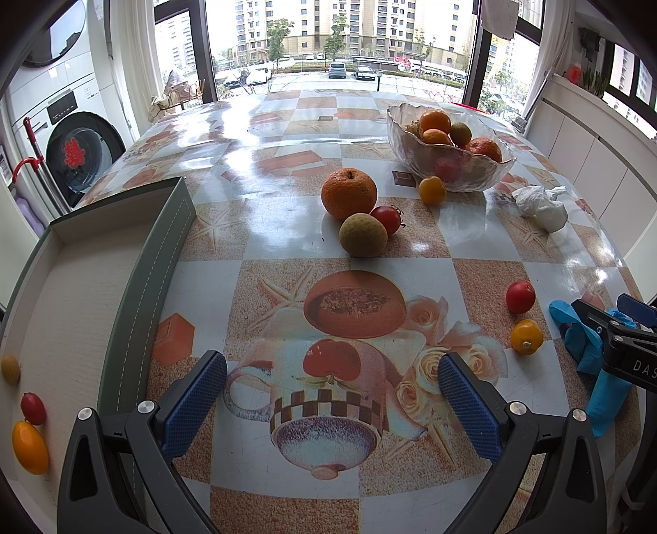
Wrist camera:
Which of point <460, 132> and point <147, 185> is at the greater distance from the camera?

point <460, 132>

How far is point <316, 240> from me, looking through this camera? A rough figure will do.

158 millimetres

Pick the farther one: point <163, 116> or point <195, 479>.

point <163, 116>

